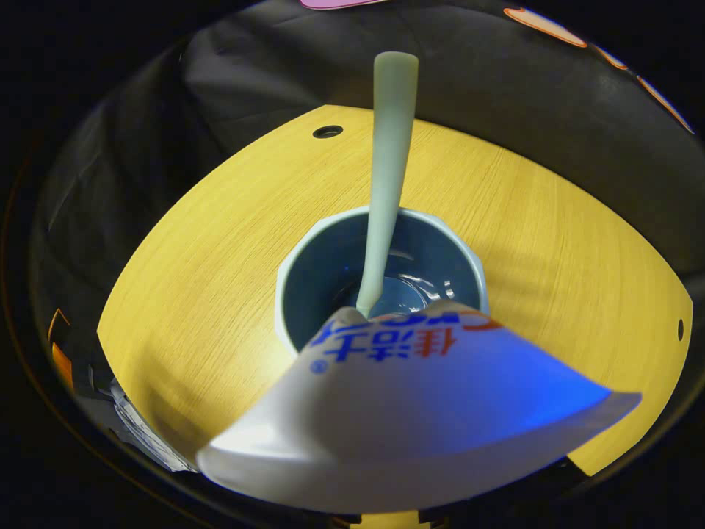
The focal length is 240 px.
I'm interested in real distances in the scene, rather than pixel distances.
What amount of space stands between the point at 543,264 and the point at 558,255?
0.035 m

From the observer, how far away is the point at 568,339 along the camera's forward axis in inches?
6.40

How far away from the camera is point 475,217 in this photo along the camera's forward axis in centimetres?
25.1

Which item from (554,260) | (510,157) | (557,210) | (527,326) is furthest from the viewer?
(510,157)

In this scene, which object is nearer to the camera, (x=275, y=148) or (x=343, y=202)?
(x=343, y=202)

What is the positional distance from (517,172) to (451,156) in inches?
4.54

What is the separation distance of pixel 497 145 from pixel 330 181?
317mm

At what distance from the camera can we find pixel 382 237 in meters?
0.097

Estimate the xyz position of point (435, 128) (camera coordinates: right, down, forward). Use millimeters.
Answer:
(144, -295, 355)

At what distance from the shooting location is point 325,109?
428mm

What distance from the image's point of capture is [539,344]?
17.0cm

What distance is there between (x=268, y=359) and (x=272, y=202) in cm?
22.5

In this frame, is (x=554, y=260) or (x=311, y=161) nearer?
(x=554, y=260)

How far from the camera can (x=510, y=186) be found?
0.887ft

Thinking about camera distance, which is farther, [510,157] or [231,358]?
[510,157]

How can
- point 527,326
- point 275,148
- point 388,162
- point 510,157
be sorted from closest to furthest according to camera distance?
point 388,162
point 527,326
point 510,157
point 275,148

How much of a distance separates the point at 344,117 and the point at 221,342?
0.489 m

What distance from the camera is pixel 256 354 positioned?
0.212 m

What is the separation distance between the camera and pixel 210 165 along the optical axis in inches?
23.59

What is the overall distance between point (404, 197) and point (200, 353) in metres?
0.331

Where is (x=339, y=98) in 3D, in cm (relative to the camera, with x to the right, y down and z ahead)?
(-4.3, -38.8, 37.1)

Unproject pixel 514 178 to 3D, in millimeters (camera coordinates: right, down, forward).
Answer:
(244, -157, 278)

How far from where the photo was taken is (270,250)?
266 millimetres
